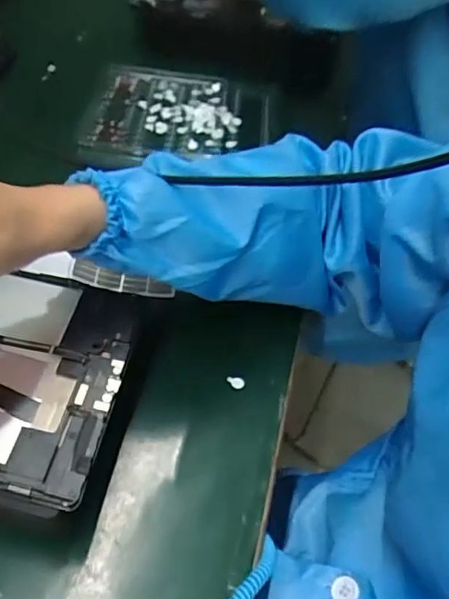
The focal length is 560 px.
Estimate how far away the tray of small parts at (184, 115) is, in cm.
63.5
